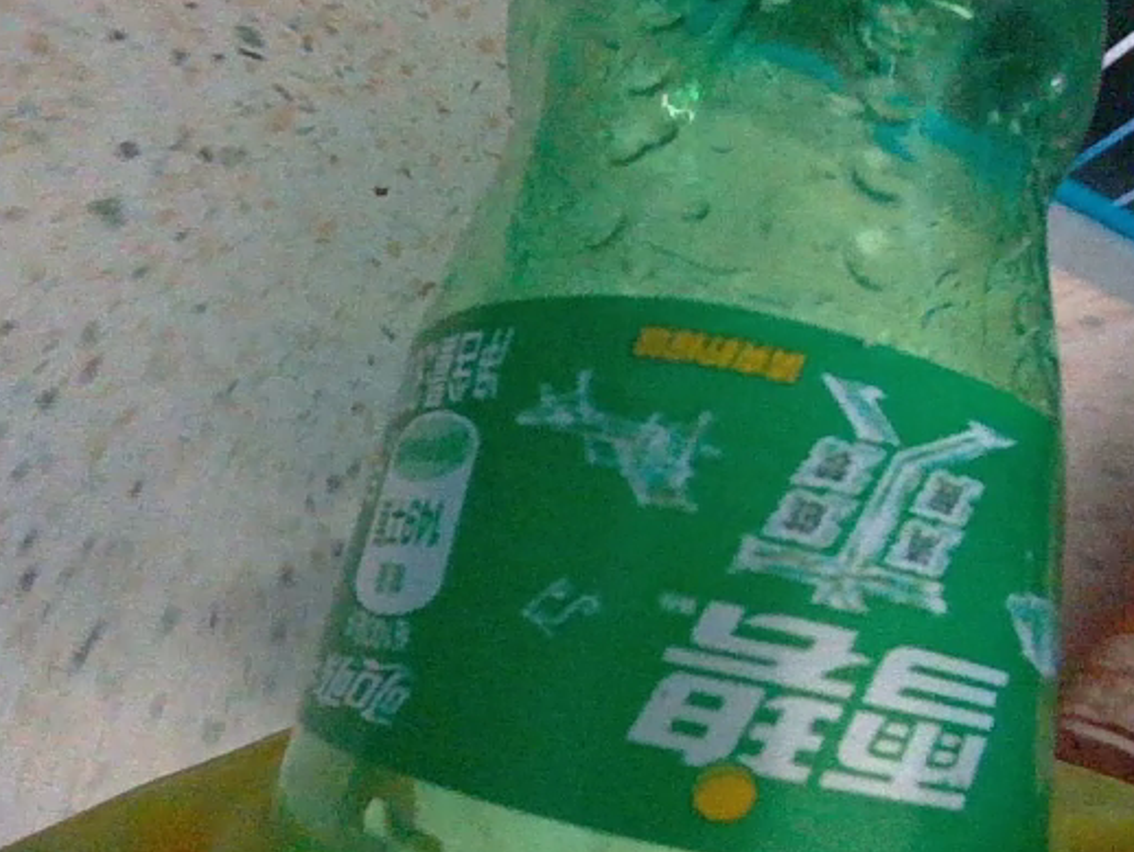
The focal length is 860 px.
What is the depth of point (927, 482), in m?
0.062
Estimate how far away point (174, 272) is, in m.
0.126
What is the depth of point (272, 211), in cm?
13.2
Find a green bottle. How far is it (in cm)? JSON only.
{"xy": [677, 710], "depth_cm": 5.6}
